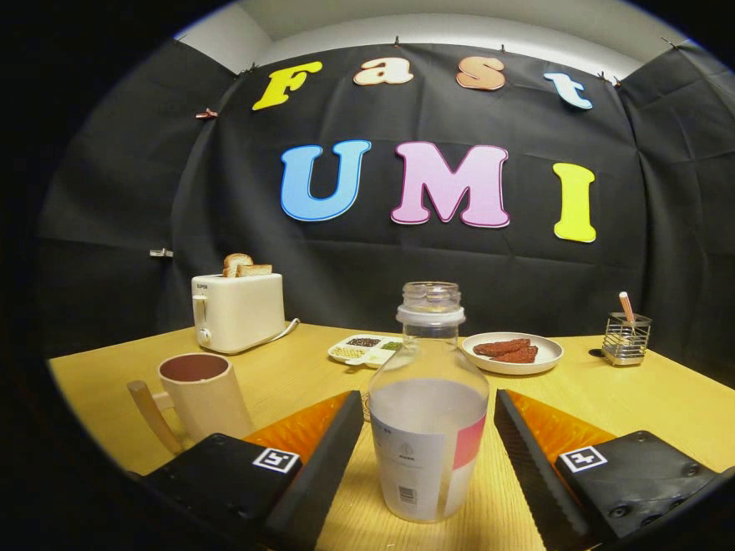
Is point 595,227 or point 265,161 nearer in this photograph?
point 595,227

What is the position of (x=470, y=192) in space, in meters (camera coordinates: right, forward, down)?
(0.284, 0.714, -0.279)

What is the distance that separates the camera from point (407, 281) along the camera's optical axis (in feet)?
2.53

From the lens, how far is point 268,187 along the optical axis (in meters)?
0.89

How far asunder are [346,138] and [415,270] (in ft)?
1.83

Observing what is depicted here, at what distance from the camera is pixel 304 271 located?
85.8cm

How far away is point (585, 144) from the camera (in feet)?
1.98

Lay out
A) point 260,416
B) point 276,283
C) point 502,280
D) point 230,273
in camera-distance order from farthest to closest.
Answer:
point 502,280, point 276,283, point 230,273, point 260,416

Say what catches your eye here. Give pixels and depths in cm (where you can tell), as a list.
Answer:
- cream cup (204, 393)
- white toaster (238, 310): 50.2 cm
- sectioned white dish (363, 350): 46.7 cm
- wire holder (627, 337)
- plate (510, 351)
- clear uncapped bottle (428, 422)

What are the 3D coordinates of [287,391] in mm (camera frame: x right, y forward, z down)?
(-120, 339, 180)

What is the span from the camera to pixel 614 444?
4.5 centimetres

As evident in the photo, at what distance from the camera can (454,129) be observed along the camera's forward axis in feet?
2.37

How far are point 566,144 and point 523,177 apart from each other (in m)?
0.24

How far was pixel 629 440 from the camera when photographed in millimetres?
43

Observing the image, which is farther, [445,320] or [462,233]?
[462,233]

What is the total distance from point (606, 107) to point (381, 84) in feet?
2.98

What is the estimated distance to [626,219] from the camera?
1.873ft

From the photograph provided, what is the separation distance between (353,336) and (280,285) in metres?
0.23
